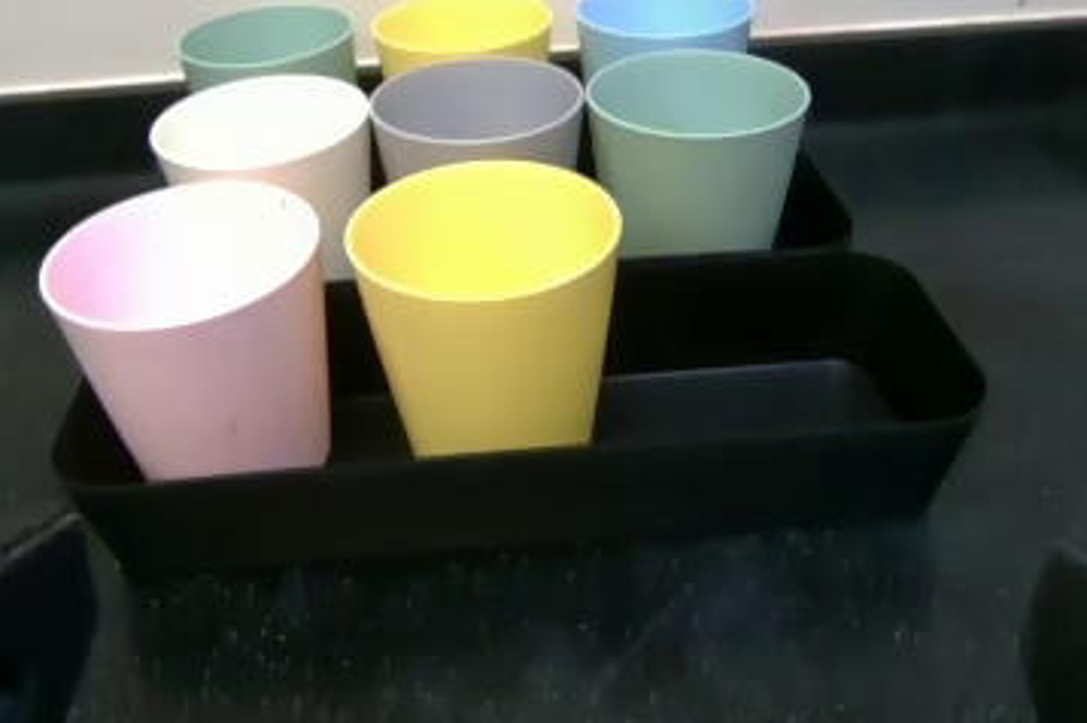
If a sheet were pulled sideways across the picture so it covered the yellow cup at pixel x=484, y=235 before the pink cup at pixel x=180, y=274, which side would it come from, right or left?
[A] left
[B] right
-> [B] right
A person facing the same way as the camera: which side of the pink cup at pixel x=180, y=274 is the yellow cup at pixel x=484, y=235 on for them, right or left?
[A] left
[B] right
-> [B] right
